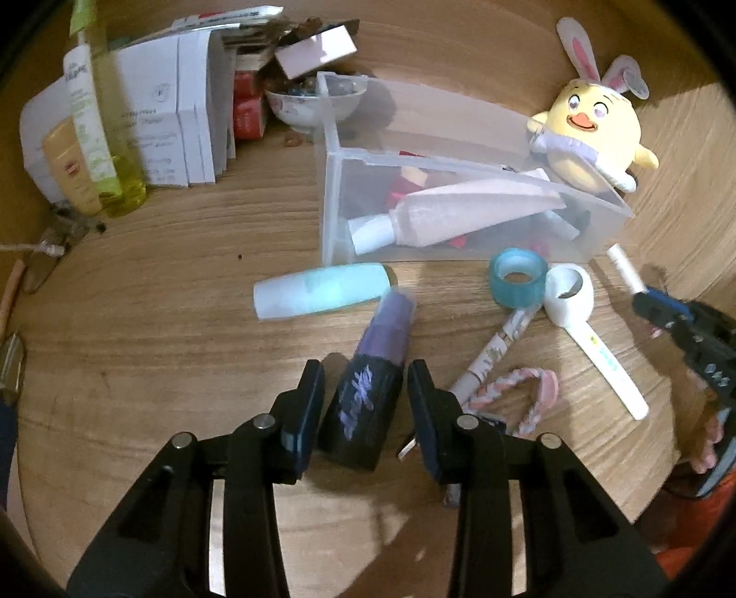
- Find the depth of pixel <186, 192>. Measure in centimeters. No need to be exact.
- Approx. 19 cm
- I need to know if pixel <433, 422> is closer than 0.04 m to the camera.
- No
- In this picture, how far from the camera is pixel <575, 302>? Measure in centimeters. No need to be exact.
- Approx. 14 cm
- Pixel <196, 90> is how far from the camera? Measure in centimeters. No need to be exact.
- Approx. 13 cm
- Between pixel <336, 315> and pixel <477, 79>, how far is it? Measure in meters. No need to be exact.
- Approx. 0.38 m
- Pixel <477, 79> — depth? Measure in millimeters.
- Approx. 284 mm
